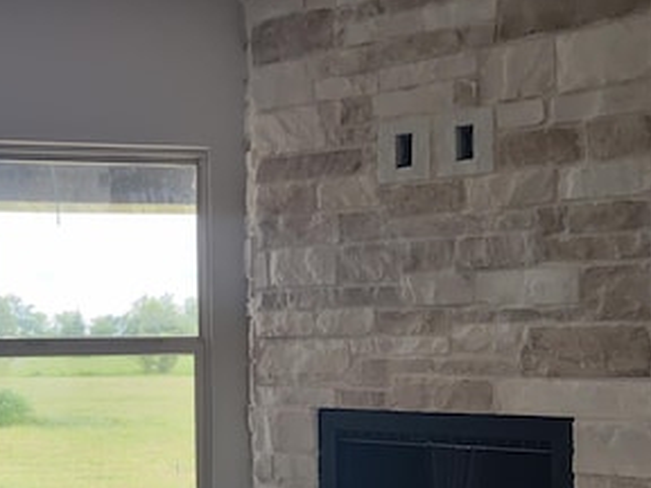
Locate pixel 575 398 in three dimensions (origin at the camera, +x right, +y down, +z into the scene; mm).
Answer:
(783, 484, 3120)

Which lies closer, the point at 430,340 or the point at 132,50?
the point at 430,340

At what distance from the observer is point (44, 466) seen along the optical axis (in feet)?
13.3

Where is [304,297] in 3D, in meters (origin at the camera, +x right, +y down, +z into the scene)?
(-0.08, 0.20, 3.80)

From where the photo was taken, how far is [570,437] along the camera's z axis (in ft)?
10.3

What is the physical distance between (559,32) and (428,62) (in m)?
0.49

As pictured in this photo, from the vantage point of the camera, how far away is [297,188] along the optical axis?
3.84m

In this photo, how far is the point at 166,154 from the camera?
165 inches

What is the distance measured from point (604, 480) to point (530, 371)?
1.37 ft

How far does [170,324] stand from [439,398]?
128 centimetres

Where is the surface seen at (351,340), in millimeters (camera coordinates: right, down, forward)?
(95, 350, 3671)

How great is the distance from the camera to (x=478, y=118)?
3391 mm

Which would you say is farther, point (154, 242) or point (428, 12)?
point (154, 242)

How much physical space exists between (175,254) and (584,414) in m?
1.87

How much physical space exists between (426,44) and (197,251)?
130 cm

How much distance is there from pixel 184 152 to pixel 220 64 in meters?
0.38

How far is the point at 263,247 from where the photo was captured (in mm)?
3925

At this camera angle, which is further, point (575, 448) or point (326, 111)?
point (326, 111)

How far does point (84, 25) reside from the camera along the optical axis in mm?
4107

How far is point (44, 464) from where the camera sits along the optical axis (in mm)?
4054

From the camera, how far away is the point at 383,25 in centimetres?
367
